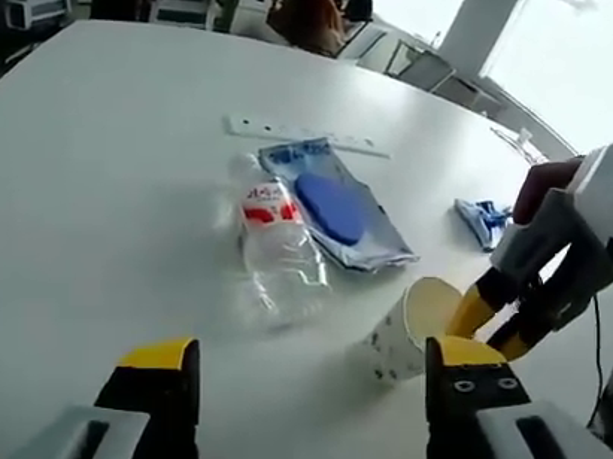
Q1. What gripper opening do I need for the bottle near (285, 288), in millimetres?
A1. 58

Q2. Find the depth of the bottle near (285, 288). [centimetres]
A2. 24

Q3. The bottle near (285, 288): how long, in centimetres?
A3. 13

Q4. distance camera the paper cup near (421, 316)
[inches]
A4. 8

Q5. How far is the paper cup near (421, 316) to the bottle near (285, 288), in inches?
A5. 4

